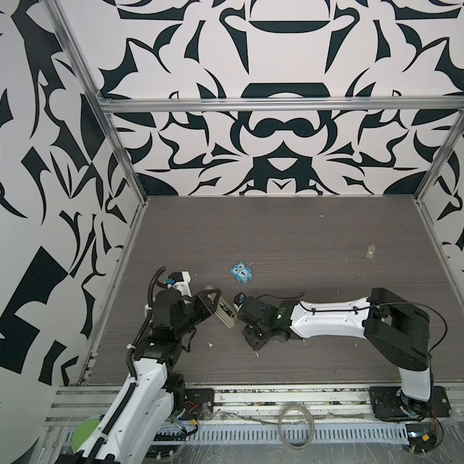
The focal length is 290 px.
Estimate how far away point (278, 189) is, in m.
1.246
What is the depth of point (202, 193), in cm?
126.0
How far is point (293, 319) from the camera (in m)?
0.610
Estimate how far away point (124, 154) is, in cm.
108.5
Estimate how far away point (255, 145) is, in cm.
109.2
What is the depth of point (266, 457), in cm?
68.9
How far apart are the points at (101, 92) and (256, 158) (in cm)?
54.6
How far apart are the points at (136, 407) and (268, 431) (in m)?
0.372
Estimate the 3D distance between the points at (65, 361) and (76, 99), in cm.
75.3
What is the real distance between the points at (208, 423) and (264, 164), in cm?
85.5
